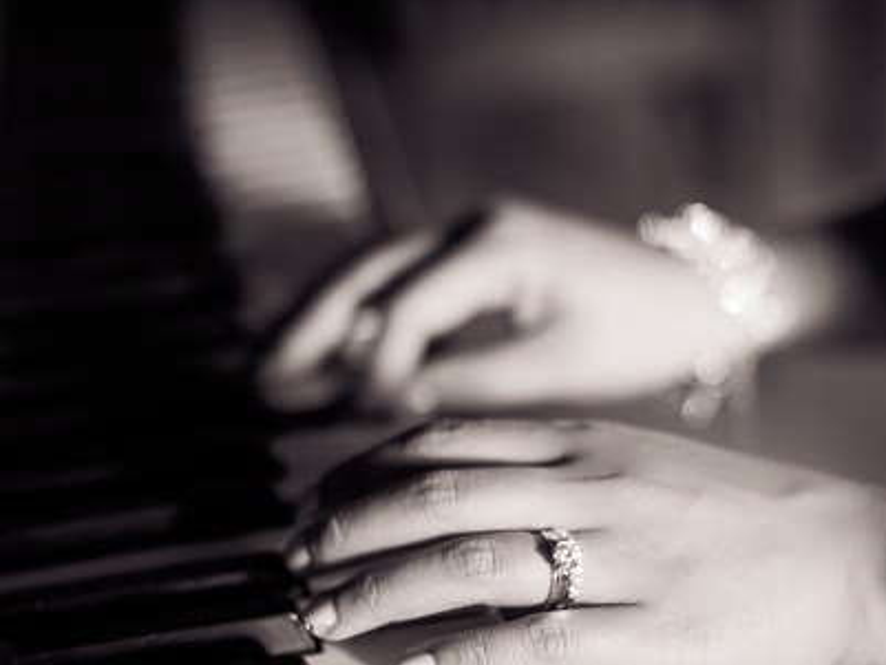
estimated depth of the beaded bracelet @ [732, 305] (cm)	60.8
